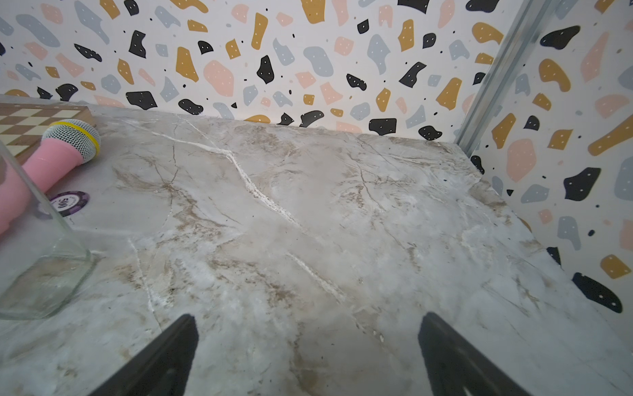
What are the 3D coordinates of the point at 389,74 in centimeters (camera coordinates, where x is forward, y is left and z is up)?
(42.0, -13.2, 21.0)

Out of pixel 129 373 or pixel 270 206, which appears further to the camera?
pixel 270 206

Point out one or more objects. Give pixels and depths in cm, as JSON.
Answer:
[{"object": "purple poker chip", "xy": [69, 203], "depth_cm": 24.1}, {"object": "pink toy microphone", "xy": [58, 151], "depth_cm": 25.2}]

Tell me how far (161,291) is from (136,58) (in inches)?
17.08

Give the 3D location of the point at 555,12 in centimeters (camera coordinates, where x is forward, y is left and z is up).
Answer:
(33.9, -34.5, 24.9)

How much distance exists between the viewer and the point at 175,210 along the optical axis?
25.5 cm

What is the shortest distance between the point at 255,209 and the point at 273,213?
0.022 m

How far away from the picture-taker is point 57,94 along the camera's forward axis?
444mm

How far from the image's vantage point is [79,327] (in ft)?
0.538

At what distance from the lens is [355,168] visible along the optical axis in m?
0.355

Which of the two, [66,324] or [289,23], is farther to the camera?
[289,23]

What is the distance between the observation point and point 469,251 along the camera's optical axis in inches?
10.23

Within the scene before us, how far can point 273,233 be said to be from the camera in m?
0.247

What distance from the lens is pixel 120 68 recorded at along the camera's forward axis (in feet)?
1.372

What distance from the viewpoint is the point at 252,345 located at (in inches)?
6.70

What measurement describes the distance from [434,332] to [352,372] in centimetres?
10.6

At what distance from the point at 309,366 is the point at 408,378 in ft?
0.234

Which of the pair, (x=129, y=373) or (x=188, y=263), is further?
(x=188, y=263)
